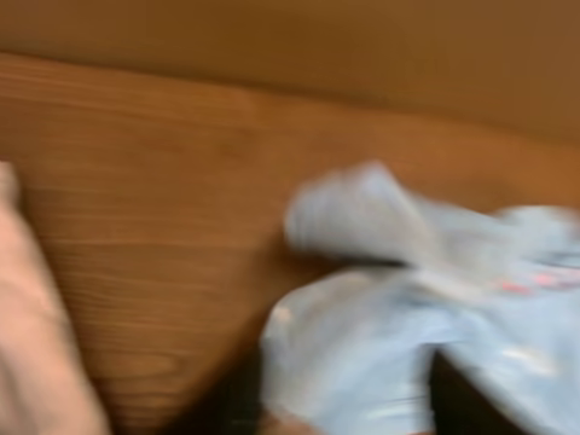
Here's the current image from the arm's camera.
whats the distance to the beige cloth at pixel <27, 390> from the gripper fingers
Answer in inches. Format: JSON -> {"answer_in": 9.7}
